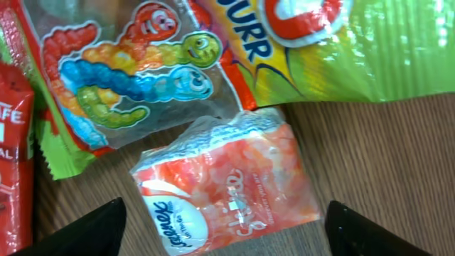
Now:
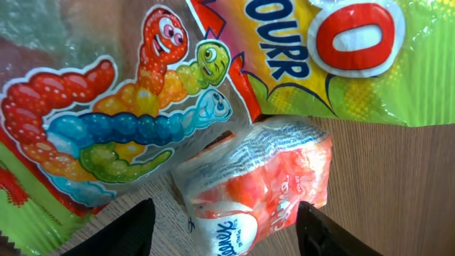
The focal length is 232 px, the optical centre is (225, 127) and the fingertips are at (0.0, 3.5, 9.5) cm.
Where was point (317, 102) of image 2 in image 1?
[284, 82]
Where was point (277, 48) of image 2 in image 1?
[245, 29]
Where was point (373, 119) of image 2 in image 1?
[334, 96]
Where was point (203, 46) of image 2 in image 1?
[195, 36]
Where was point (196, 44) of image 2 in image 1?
[187, 33]
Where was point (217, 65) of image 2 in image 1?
[207, 52]
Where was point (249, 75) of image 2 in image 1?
[238, 64]
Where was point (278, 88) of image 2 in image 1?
[257, 73]
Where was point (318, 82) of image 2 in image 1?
[280, 58]
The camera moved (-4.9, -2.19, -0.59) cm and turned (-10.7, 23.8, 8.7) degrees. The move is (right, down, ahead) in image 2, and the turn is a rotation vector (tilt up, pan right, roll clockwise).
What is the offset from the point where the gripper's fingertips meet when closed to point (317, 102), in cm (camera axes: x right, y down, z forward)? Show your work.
Match in image 1: (284, 82)
Lens distortion: small
Without the rotation = (284, 82) rotated by (10.7, -23.8, -8.7) degrees = (175, 34)
Shift in x = 175 - 317 = -142 px
Pixels from centre = 175 - 225 = -50 px
Depth = (focal length * move right - pixels from centre * move ahead) / shift = (232 * (-4.9) - (-50) * (-0.59)) / (-142) = (-1136.8 - 29.5) / (-142) = -1166.3 / (-142) = 8.2 cm
Right of the camera = (x - centre x) * depth / focal length = (317 - 225) * 8.2 / 232 = 3.3 cm
Down from the camera = (y - centre y) * depth / focal length = (102 - 127) * 8.2 / 232 = -0.9 cm
From the fingertips = (right, down, depth) - fingertips = (3.3, -0.9, 8.2) - (0.0, 3.5, 9.5) = (3.3, -4.4, -1.3) cm
Would the fingertips close on that exact spot? no
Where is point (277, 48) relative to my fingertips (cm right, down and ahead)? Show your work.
Match in image 1: (245, 29)
Lens distortion: small
Without the rotation = (245, 29) rotated by (10.7, -23.8, -8.7) degrees = (120, -31)
Shift in x = 120 - 277 = -157 px
Pixels from centre = 120 - 225 = -105 px
Depth = (focal length * move right - pixels from centre * move ahead) / shift = (232 * (-4.9) - (-105) * (-0.59)) / (-157) = (-1136.8 - 61.95) / (-157) = -1198.75 / (-157) = 7.6 cm
Right of the camera = (x - centre x) * depth / focal length = (277 - 225) * 7.6 / 232 = 1.7 cm
Down from the camera = (y - centre y) * depth / focal length = (48 - 127) * 7.6 / 232 = -2.6 cm
From the fingertips = (right, down, depth) - fingertips = (1.7, -2.6, 7.6) - (0.0, 3.5, 9.5) = (1.7, -6.1, -1.9) cm
Would the fingertips close on that exact spot? no
